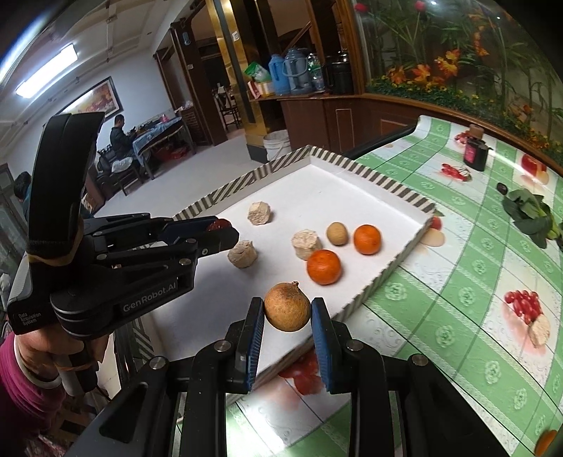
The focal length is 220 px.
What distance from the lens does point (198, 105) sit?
2.752 metres

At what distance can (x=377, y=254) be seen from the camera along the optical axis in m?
0.216

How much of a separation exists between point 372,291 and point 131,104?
193.84 inches

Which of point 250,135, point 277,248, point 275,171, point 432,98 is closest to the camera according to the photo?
point 277,248

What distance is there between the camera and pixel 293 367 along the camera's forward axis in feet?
0.526

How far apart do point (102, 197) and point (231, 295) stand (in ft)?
14.647

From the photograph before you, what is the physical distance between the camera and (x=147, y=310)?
0.303 feet

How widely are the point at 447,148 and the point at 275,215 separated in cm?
47.0

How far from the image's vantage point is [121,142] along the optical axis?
2.545 meters

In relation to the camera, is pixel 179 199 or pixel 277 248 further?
pixel 179 199

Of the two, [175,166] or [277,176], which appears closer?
[277,176]

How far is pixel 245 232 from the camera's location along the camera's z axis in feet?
0.886

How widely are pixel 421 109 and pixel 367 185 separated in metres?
1.094

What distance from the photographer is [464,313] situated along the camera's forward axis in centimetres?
14.8

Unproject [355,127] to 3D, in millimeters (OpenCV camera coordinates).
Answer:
(495, -831, 1246)

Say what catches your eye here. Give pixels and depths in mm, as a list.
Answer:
- round tan longan [287,307]: 109 mm
- jujube [218,224]: 183 mm

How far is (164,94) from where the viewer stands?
311.2 cm

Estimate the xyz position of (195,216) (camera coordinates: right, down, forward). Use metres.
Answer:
(-0.120, -0.047, 0.280)
